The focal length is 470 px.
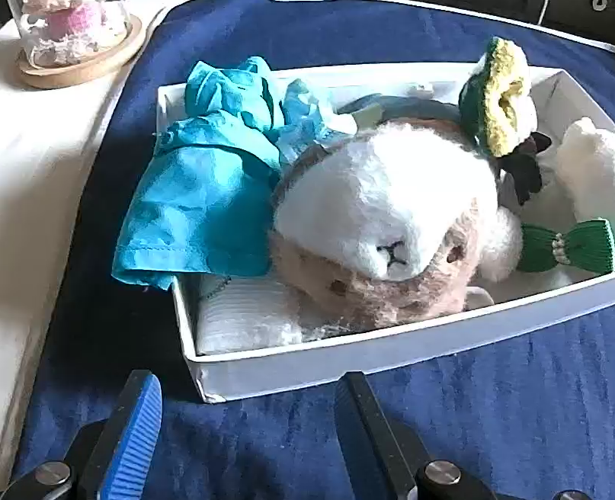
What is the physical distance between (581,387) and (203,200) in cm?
20.9

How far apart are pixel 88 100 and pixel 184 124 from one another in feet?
0.639

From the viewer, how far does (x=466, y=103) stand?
227mm

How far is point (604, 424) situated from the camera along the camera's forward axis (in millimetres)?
198

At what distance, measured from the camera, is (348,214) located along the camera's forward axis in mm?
152

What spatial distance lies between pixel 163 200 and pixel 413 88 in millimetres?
194

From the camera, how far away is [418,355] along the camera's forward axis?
20.5 centimetres

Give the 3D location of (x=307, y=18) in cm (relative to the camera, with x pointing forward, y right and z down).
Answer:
(40.7, 0.5, -21.8)

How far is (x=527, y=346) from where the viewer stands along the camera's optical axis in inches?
8.79

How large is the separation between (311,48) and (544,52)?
0.257m

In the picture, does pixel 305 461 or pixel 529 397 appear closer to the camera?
pixel 305 461

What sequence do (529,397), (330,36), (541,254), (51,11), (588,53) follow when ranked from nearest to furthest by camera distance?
(529,397), (541,254), (51,11), (330,36), (588,53)

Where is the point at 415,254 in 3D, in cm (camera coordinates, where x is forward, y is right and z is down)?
(15.5, 3.7, 0.1)

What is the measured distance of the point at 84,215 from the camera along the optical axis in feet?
0.815

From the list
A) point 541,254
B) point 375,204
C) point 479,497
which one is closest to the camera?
point 479,497

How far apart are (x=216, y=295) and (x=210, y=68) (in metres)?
0.100

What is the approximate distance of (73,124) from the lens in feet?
0.998

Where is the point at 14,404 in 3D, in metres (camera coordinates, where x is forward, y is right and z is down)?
(0.184, -0.139, 0.074)

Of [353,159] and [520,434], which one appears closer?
[353,159]

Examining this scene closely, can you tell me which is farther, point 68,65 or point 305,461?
point 68,65

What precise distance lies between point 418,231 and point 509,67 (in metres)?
0.115

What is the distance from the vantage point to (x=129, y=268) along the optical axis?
0.161m

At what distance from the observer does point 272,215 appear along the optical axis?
17.9cm
